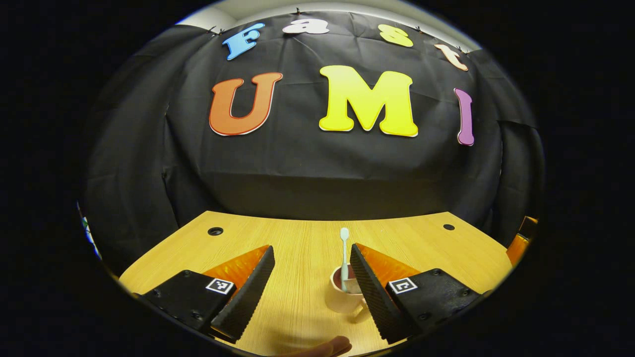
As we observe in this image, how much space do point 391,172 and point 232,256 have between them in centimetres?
50.3

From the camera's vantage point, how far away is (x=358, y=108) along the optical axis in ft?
1.411

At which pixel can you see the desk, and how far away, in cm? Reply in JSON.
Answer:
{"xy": [297, 238], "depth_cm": 38.9}

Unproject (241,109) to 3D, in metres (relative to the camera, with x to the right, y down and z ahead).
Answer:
(-0.251, -0.276, 0.439)

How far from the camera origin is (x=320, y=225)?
46.2 cm

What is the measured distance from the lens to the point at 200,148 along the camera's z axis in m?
0.445

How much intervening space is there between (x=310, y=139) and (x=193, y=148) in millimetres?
431

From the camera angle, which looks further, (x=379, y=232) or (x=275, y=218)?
(x=275, y=218)

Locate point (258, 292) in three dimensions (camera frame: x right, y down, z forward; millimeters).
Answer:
(-43, 95, 86)

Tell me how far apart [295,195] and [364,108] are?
1.225ft

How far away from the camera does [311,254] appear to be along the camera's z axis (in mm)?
326

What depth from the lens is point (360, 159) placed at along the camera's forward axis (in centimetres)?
44.9

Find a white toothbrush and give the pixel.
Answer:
(344, 250)

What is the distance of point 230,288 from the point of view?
0.062 metres

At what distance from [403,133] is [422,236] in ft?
1.211

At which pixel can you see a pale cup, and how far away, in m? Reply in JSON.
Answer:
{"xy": [342, 299], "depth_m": 0.147}

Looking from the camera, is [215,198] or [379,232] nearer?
[379,232]

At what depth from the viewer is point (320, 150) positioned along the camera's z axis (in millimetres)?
450

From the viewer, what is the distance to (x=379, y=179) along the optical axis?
45.5cm
